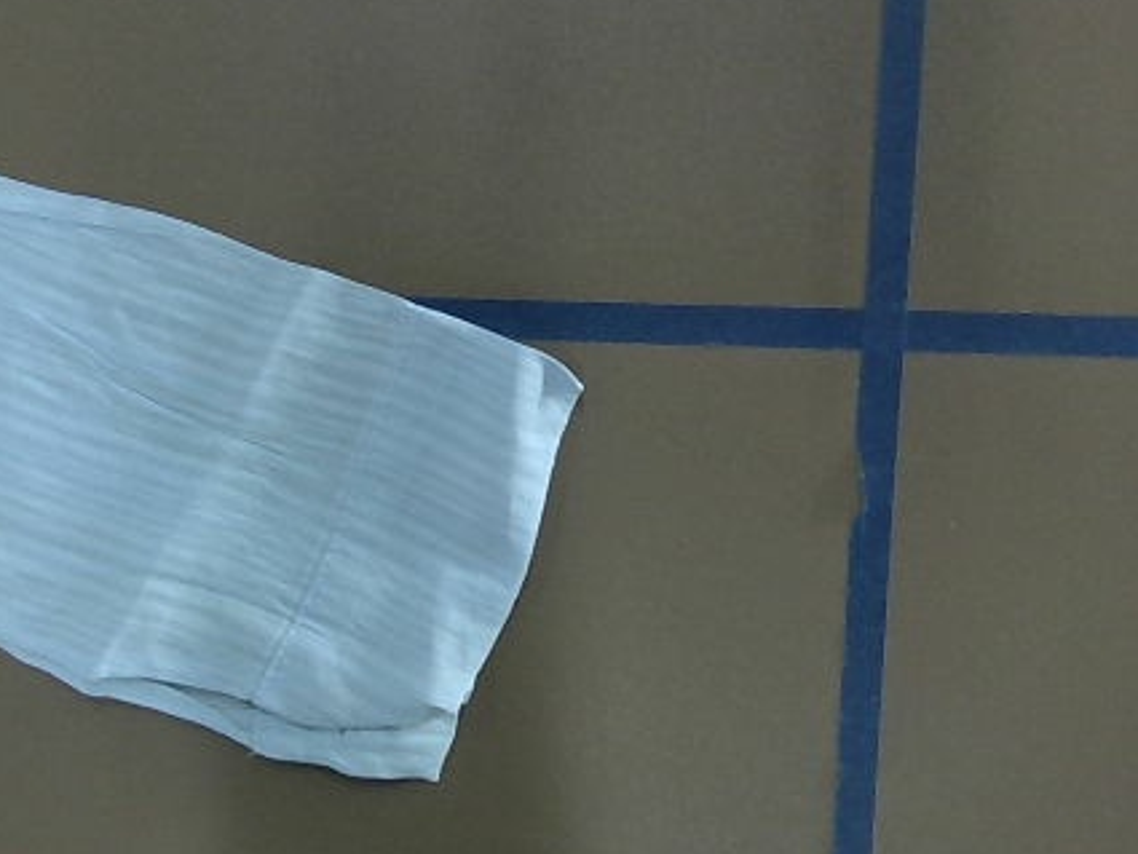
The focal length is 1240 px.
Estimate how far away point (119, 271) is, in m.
0.320
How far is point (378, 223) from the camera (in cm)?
31.4
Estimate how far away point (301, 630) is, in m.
0.322
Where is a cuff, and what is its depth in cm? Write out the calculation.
Pixel: (405, 518)
Opposite edges: (337, 766), (508, 341)
Span in the image = sqrt((508 - 337)**2 + (766 - 341)**2) = 458 px
Real span ~ 11.9 cm
Distance from the camera = focal length * real span / span in the image = 1240 * 11.9 / 458 = 32.2 cm
